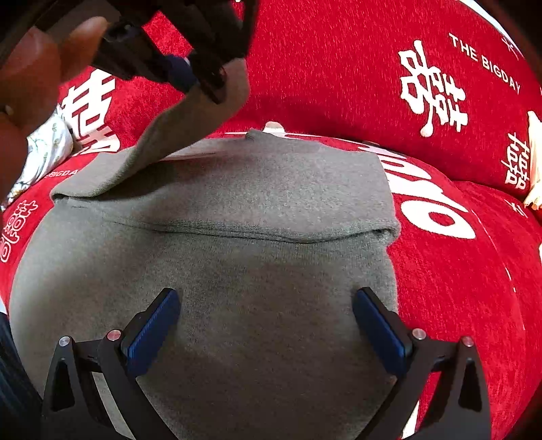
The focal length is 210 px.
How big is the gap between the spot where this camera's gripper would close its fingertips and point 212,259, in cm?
4.0

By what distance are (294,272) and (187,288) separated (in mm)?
65

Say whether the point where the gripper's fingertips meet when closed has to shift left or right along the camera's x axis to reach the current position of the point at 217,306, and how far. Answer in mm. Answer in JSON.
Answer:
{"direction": "left", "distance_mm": 28}

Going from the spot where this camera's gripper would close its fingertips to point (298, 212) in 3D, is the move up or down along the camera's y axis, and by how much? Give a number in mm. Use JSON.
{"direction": "up", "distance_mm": 51}

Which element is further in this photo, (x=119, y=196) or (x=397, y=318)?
(x=119, y=196)

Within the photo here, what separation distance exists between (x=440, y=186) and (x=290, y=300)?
307mm

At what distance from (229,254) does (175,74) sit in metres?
0.128

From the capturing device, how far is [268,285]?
0.382ft

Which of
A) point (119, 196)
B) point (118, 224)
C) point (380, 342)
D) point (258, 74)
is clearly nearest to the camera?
point (380, 342)

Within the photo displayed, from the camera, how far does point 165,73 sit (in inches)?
3.74

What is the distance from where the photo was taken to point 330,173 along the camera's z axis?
0.625 feet

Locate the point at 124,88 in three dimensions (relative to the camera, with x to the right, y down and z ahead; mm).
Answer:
(-349, -356, 332)

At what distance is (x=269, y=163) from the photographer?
0.669 ft

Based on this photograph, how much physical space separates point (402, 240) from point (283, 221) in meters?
0.103

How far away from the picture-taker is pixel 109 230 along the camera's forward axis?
152 mm

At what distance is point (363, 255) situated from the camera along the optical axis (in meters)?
0.123

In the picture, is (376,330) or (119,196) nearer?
(376,330)

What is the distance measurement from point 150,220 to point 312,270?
0.419 ft

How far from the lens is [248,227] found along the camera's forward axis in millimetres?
137

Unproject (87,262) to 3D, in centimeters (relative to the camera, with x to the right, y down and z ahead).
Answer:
(-15.2, 2.5, 12.8)

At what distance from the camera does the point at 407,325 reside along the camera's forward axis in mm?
97

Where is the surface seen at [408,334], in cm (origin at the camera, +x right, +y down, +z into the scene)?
(5.8, 4.2, 6.2)

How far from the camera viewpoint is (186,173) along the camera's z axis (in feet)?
0.635

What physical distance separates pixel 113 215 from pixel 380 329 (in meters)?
0.223

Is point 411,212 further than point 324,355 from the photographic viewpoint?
Yes

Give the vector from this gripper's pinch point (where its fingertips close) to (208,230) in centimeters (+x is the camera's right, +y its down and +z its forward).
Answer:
(-4.1, -3.8, 1.2)

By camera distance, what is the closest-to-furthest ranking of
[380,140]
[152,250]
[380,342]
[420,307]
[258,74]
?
[380,342] → [420,307] → [152,250] → [258,74] → [380,140]
